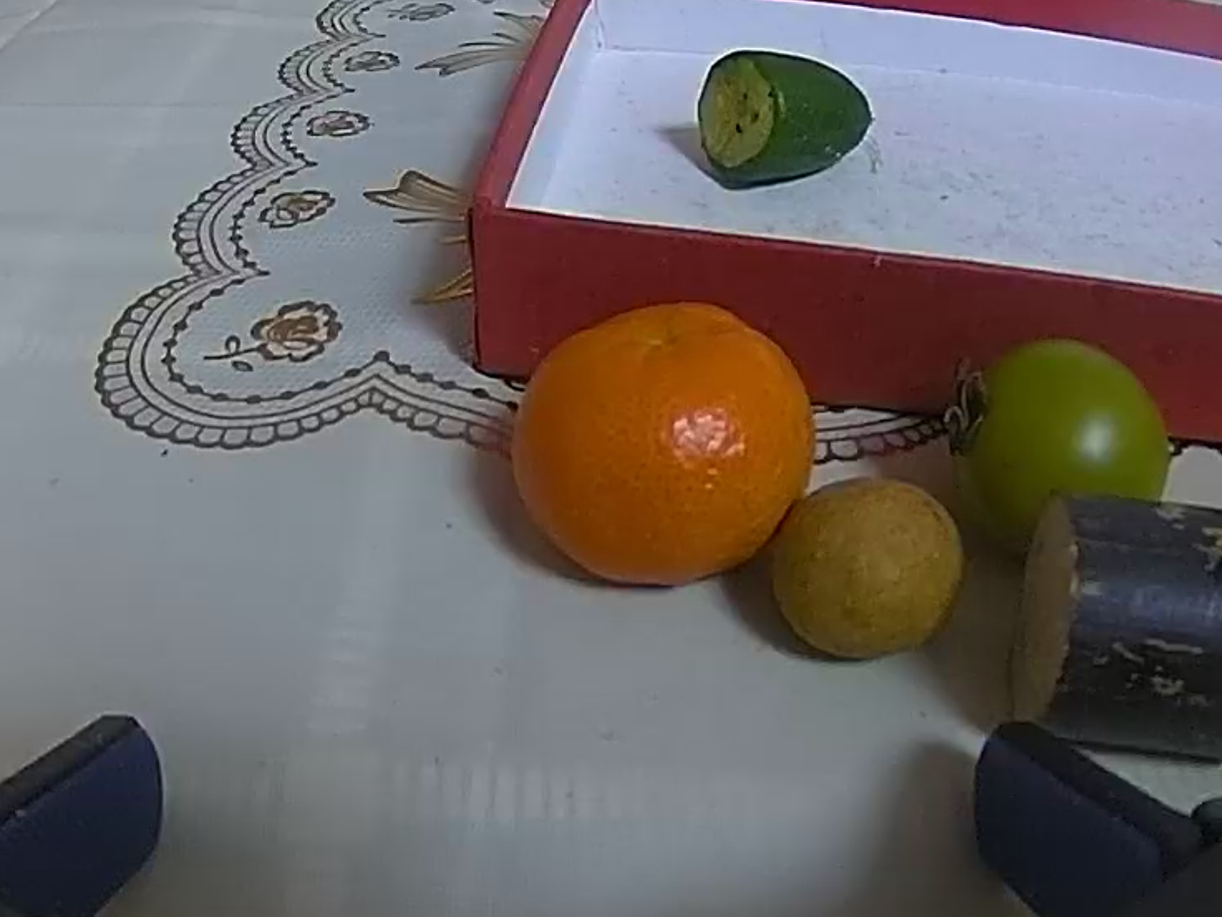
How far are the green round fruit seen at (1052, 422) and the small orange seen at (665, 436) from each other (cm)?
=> Estimated: 6 cm.
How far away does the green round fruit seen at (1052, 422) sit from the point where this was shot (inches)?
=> Close to 7 in.
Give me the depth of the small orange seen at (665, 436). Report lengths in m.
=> Close to 0.17 m.
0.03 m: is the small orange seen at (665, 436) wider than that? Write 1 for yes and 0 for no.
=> 1
